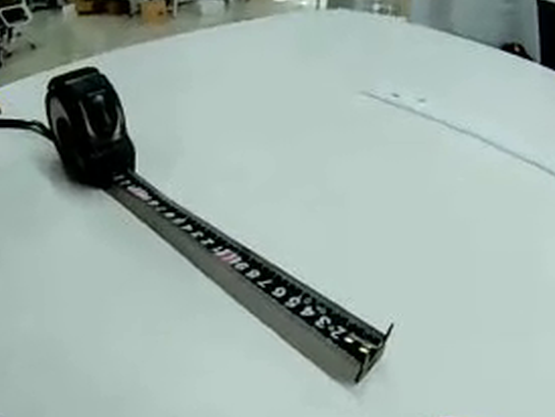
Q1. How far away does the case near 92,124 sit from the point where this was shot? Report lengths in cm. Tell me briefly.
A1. The case near 92,124 sits 29.3cm from the camera.

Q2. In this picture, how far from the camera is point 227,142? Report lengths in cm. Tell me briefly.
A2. Along the camera's viewing axis, point 227,142 is 37.6cm out.

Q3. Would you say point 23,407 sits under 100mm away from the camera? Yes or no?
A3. No

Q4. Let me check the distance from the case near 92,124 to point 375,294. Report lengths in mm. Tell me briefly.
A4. The actual distance between the case near 92,124 and point 375,294 is close to 229mm.

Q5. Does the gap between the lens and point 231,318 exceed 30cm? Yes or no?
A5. No

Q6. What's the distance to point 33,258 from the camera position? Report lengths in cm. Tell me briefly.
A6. Point 33,258 has a depth from the camera of 24.4cm.

